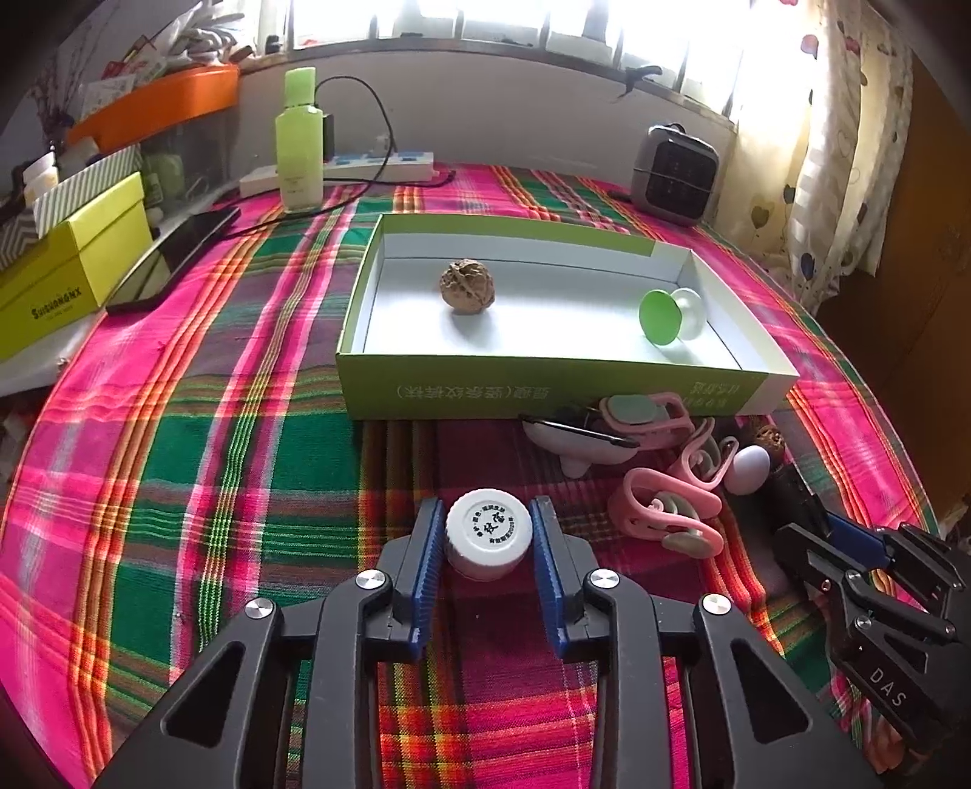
Distance from camera: which is greater, the phone at x=190, y=239 or the shallow green-sided box at x=561, y=338? Reply in plain English.
I think the phone.
Looking at the walnut at x=466, y=286, how wide is it? Reply in plain English.
Probably around 2.8 cm.
Of the two, the walnut at x=466, y=286 and the green bottle at x=301, y=121, which is closest to the camera? Reply in plain English.
The walnut is the nearer one.
